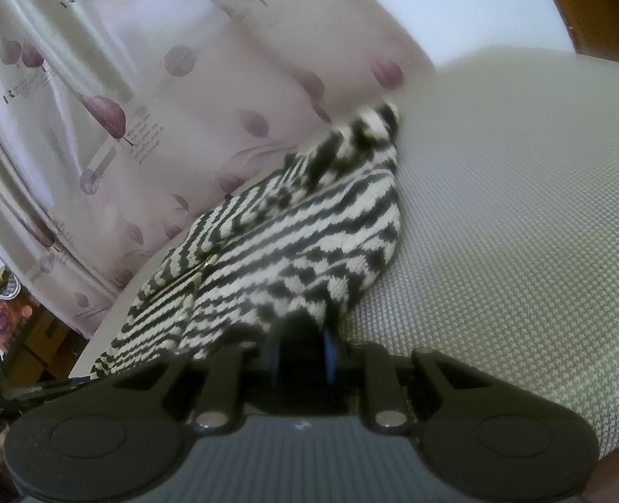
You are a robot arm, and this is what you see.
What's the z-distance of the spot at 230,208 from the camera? 18.2 inches.
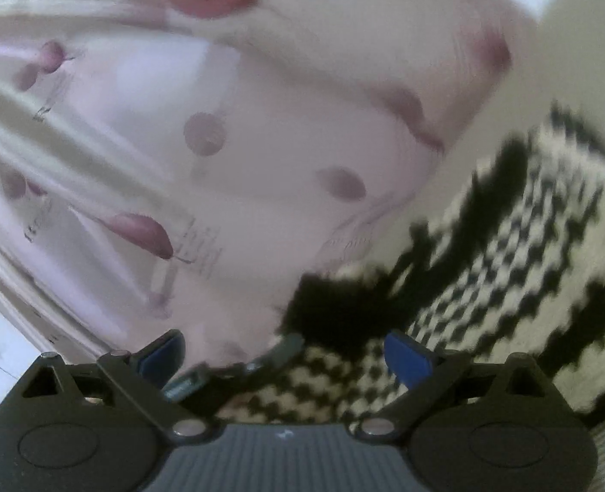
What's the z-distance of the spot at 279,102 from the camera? 16.9 inches.
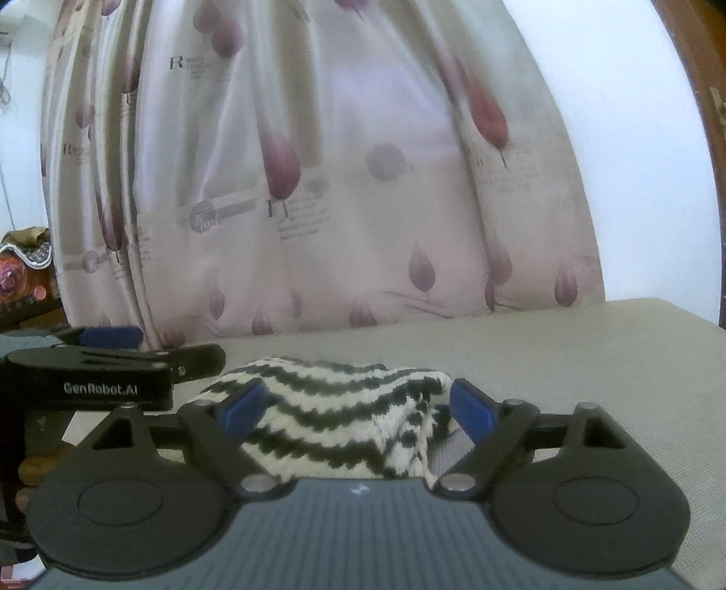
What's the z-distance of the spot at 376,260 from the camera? 27.3 inches.
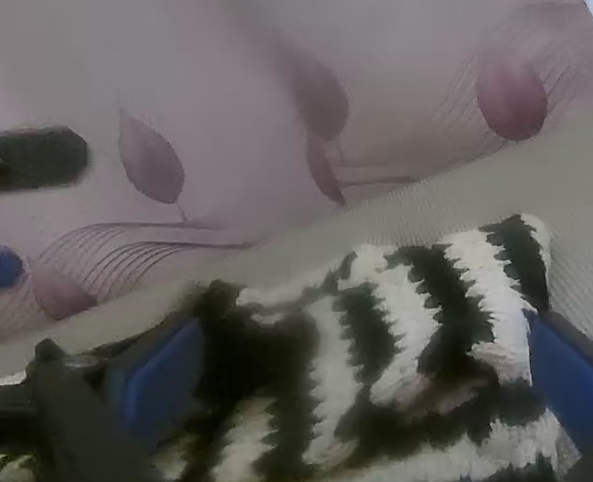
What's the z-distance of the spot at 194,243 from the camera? 23.5 inches.
